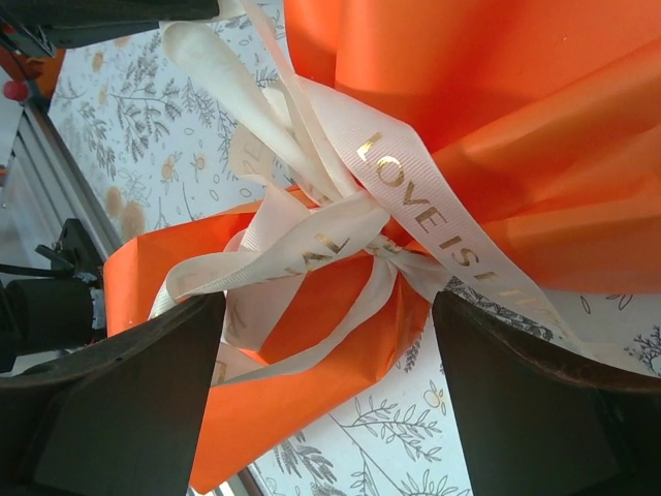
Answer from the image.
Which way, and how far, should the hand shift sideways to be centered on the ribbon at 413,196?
right: 2.5 centimetres
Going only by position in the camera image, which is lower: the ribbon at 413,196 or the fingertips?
the fingertips
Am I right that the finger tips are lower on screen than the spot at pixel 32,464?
no
